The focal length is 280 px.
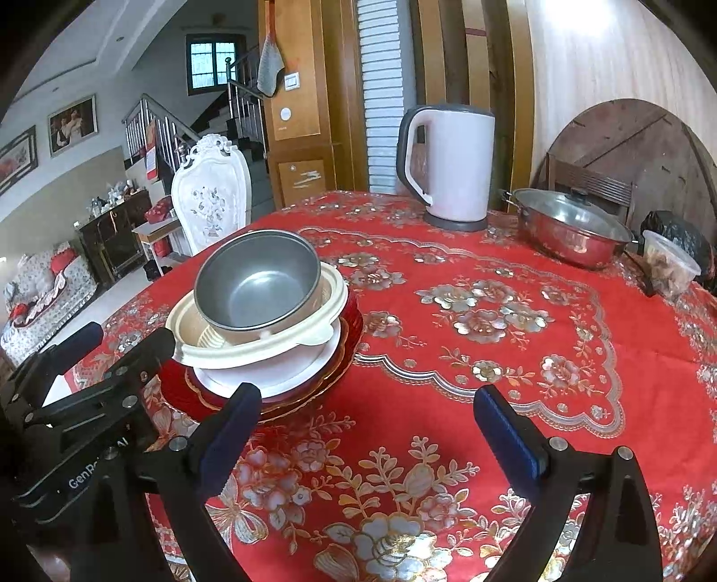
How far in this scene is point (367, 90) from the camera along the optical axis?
90.1cm

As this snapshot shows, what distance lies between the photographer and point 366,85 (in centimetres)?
88.6

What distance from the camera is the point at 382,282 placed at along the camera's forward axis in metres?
0.364

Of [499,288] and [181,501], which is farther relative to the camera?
[499,288]

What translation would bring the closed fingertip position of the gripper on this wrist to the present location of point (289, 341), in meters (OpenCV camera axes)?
(-0.043, -0.018, 0.018)

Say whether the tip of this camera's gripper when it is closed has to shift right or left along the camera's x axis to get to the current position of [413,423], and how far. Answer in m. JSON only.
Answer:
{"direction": "right", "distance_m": 0.036}

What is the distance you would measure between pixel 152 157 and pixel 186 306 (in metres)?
3.095

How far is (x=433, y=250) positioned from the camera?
43.0 cm

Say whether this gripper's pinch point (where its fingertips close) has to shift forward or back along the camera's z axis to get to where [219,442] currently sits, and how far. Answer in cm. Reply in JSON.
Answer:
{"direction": "back", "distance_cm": 5.8}

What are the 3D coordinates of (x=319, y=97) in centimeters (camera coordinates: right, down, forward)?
(-19.9, -89.9, 90.9)

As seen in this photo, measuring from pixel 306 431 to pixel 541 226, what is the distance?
1.518 ft

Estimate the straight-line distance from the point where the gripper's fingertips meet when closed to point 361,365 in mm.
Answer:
126

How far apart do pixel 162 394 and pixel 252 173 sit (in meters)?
3.445

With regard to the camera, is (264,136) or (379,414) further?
(264,136)

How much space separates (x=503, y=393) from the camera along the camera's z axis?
8.43 inches

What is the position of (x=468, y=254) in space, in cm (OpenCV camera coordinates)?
(16.6, -8.7, 41.9)

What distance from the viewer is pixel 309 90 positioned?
0.900 metres

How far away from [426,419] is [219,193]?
39.45 inches

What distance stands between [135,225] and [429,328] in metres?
3.522

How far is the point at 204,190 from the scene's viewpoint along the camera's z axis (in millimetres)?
857

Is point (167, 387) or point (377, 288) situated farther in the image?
point (377, 288)

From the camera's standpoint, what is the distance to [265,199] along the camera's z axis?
272.6cm

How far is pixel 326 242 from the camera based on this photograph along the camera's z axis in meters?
0.479

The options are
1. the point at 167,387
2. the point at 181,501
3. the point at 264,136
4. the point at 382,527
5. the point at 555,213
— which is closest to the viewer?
the point at 181,501

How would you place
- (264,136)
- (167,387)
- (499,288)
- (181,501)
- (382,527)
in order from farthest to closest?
(264,136) → (499,288) → (167,387) → (382,527) → (181,501)

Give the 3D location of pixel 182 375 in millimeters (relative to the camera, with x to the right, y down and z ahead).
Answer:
(-167, 61, 205)

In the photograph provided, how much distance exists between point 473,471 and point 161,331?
0.724ft
